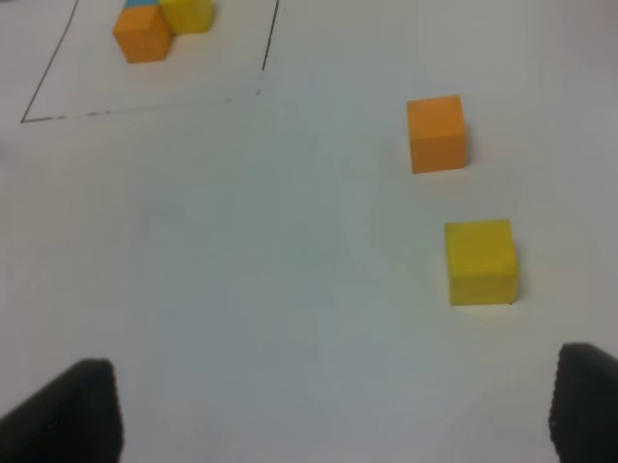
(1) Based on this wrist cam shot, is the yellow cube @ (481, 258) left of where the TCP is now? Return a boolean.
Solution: False
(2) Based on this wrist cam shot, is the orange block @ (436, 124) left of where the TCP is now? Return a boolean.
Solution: False
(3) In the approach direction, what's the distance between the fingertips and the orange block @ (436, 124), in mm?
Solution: 331 mm
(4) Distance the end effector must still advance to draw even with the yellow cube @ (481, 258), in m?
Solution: 0.227 m
